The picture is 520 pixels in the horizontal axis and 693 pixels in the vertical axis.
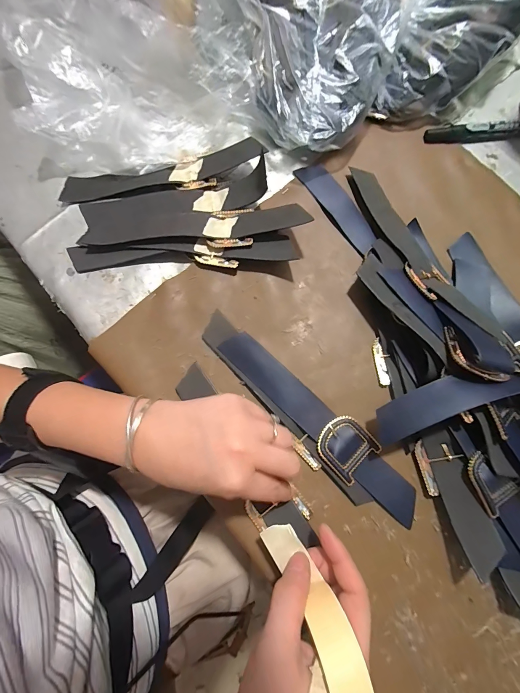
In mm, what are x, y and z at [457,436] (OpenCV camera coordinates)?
(168, 77, 254)

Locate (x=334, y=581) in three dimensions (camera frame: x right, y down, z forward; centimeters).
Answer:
(5.5, 17.7, 22.0)

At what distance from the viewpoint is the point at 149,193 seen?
334 millimetres

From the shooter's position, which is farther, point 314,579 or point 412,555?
point 412,555

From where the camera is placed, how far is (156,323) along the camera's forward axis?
306 millimetres

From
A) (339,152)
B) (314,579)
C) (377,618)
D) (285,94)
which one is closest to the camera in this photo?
(314,579)

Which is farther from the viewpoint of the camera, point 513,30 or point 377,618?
point 513,30

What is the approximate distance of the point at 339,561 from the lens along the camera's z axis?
0.685 ft

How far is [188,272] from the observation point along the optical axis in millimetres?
316

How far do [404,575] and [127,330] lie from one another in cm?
33.8

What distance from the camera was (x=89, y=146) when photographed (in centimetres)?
33.3

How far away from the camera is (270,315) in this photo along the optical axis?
307mm

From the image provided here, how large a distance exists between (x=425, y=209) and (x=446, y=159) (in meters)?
0.071

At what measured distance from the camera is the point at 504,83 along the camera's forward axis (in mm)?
370

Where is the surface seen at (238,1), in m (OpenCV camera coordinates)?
(-0.021, -0.330, 0.296)

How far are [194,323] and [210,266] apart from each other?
0.202 ft

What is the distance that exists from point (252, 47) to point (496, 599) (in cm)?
56.3

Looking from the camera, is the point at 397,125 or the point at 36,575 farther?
the point at 397,125

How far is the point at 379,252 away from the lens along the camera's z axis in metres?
0.308

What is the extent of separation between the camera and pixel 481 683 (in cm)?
23.2

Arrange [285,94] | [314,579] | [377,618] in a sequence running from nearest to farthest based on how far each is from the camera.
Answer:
[314,579], [377,618], [285,94]

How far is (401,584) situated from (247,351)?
0.242 meters

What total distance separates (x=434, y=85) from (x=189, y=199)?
30.5cm
